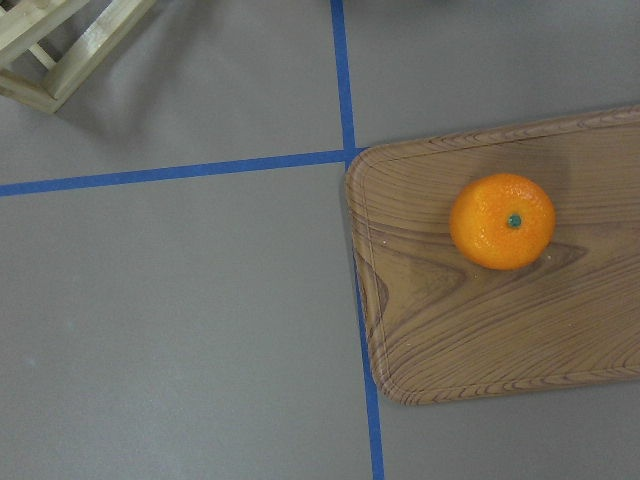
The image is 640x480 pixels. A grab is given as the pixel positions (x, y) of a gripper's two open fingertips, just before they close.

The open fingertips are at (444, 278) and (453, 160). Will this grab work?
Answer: No

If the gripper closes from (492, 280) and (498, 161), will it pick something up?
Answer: Yes

